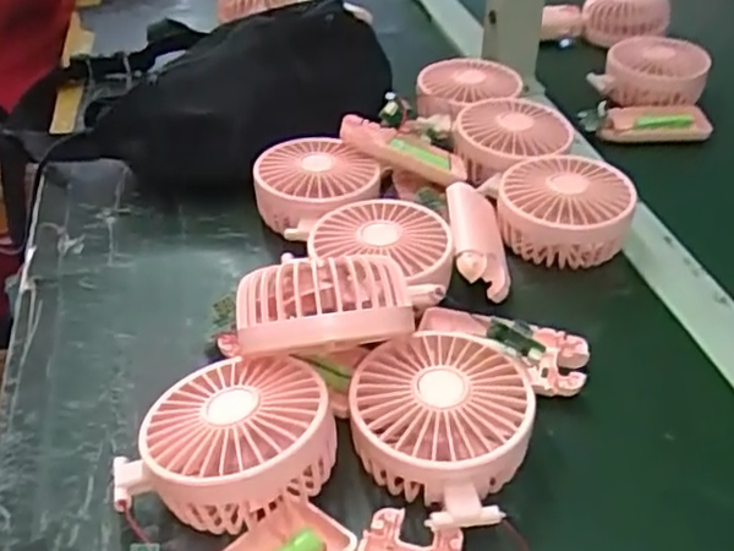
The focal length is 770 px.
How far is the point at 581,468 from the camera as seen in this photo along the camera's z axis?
388 millimetres

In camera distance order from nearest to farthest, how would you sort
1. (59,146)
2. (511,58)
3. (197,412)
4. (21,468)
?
1. (197,412)
2. (21,468)
3. (59,146)
4. (511,58)

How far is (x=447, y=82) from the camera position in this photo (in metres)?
0.651

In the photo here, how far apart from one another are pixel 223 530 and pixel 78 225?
28.7 cm

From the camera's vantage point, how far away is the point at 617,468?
15.28 inches

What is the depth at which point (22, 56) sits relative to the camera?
3.011 ft

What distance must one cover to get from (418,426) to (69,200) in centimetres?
35.3

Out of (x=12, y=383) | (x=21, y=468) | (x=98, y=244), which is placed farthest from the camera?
(x=98, y=244)

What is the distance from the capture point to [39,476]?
0.389 metres

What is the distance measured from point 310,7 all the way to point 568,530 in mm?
457

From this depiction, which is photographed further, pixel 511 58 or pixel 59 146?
pixel 511 58

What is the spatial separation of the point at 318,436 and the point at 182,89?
33.9 centimetres

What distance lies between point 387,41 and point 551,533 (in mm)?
630

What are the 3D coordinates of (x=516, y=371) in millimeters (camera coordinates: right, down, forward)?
(74, 47, 379)

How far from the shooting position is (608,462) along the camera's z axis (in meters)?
0.391

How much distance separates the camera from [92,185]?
0.587 meters

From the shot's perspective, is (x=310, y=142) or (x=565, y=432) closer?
(x=565, y=432)

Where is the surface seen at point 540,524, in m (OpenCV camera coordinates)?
(0.081, 0.116, 0.358)

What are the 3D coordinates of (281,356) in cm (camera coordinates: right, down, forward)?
(-4.3, 4.1, 38.4)

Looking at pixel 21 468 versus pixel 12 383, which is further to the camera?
pixel 12 383

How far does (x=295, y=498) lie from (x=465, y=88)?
0.395m

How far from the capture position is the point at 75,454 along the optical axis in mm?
399

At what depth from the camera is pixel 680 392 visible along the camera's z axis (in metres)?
0.426
